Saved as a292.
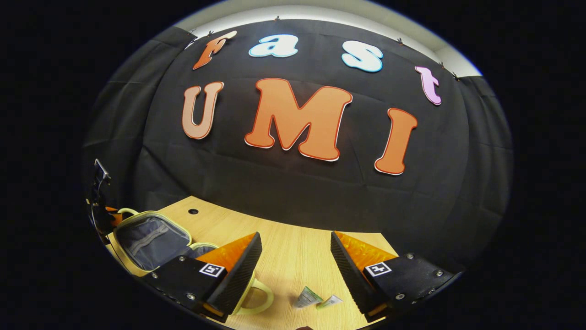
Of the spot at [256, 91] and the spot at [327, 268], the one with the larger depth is the spot at [256, 91].
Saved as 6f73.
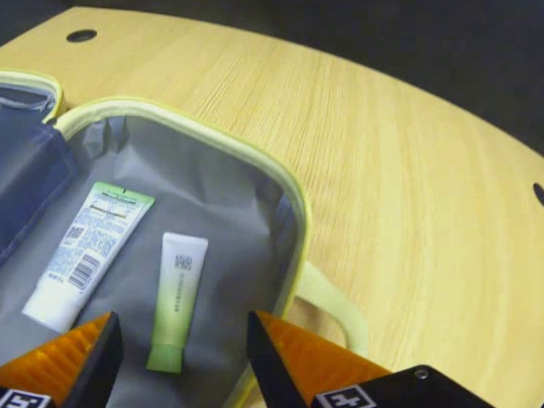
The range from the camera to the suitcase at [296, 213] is 235 millimeters.
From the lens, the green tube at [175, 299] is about 225 millimeters away.
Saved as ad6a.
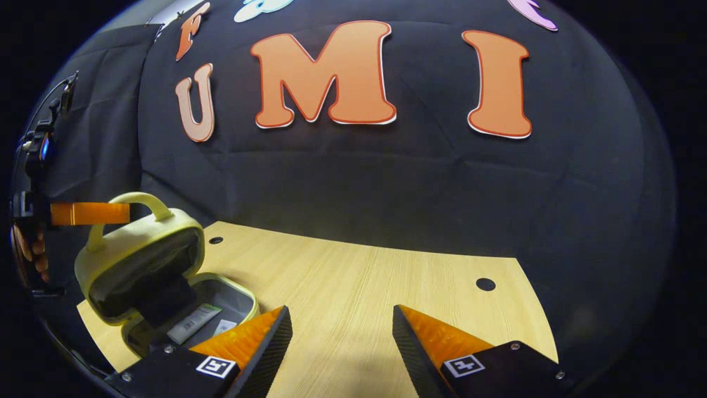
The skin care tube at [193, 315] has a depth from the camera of 333 millimeters.
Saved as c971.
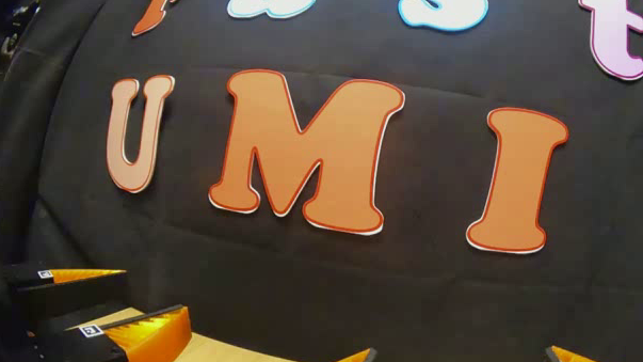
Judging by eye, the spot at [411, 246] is 639 millimeters from the camera.
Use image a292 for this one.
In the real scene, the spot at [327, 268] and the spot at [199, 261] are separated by 509 millimeters, point to point.
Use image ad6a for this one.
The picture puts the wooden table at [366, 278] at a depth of 529 millimeters.
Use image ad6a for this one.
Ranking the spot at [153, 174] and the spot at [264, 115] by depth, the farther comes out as the spot at [153, 174].
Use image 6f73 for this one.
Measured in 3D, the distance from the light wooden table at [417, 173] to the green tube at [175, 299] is 331 millimeters.
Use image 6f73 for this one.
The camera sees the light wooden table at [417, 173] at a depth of 392 millimeters.
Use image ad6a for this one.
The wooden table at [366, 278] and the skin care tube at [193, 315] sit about 424 millimeters from each other.
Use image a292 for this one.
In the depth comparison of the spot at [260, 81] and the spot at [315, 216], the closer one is the spot at [260, 81].
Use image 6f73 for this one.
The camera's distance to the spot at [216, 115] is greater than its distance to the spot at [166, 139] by 106 millimeters.
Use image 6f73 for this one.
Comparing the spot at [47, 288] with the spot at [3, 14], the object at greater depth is the spot at [3, 14].
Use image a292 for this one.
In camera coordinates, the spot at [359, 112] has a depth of 503 millimeters.
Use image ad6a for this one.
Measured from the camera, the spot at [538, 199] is 463 millimeters away.
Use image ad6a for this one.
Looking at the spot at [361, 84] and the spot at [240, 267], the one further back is the spot at [240, 267].
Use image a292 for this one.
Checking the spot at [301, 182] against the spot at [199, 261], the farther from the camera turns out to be the spot at [301, 182].
